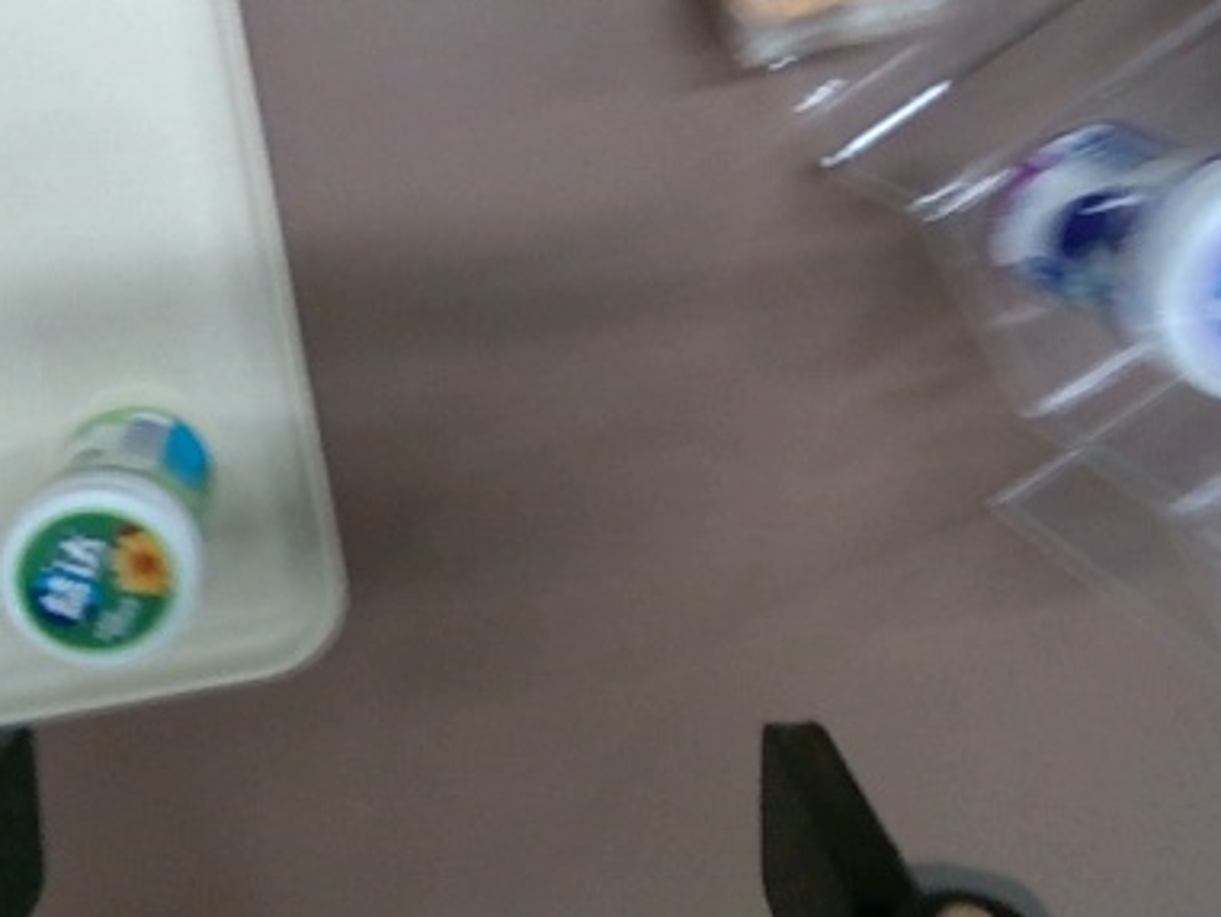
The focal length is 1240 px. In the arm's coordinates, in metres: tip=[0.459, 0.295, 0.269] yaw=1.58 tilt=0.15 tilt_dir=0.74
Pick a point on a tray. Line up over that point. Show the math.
Tray: at (59, 254)
Where the gripper would land: (382, 281)
Offset right in the image ≈ -0.106 m
Offset up in the image ≈ 0.014 m
Image right, in the arm's axes = (cos(yaw), sin(yaw)) = (cos(1.58), sin(1.58)) = (-0.009, 1.000)
Image up, in the arm's axes = (-sin(yaw), cos(yaw)) = (-1.000, -0.009)
Move = offset right × image right + offset up × image up = -0.106 × (-0.009, 1.000) + 0.014 × (-1.000, -0.009) = (-0.013, -0.106) m
Target = tip + move = (0.459, 0.295) + (-0.013, -0.106) = (0.446, 0.189) m
Length of the move = √((-0.013)² + (-0.106)²) = 0.107 m
Lined up to begin with (within 0.02 m)? 0.107 ≥ 0.02, so no
